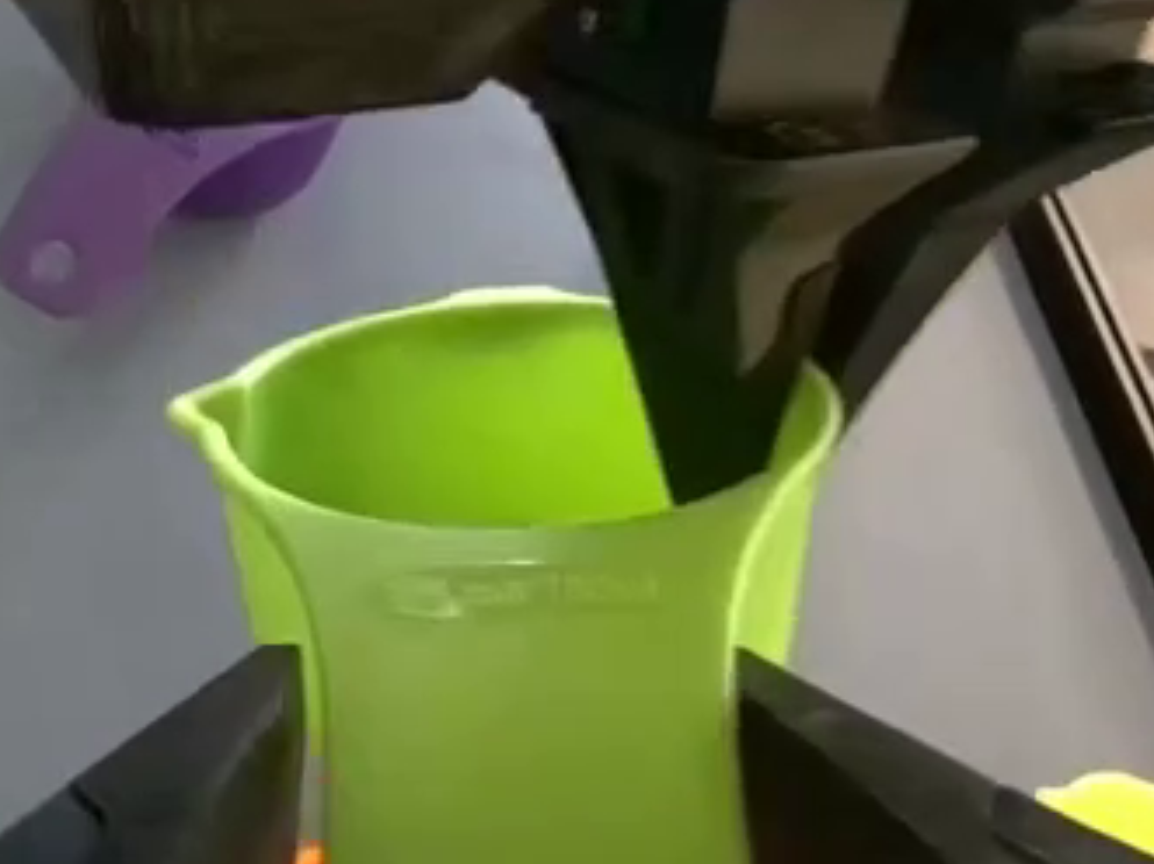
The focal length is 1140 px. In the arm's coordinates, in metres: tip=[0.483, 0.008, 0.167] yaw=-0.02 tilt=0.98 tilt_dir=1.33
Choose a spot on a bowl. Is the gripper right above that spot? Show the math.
Bowl: at (528, 695)
Where the gripper would land: (523, 710)
Offset right in the image ~ -0.004 m
Offset up in the image ~ -0.002 m
Image right, in the arm's axes = (cos(yaw), sin(yaw)) = (cos(-0.02), sin(-0.02)) = (1.000, -0.020)
Image up, in the arm's axes = (-sin(yaw), cos(yaw)) = (0.020, 1.000)
Move = offset right * image right + offset up * image up = -0.004 * (1.000, -0.020) + (-0.002) * (0.020, 1.000) = (-0.004, -0.002) m
Target = tip + move = (0.483, 0.008) + (-0.004, -0.002) = (0.479, 0.006) m
Length of the move = sqrt((-0.004)**2 + (-0.002)**2) = 0.004 m
Lined up (within 0.02 m)? 0.004 < 0.02, so yes
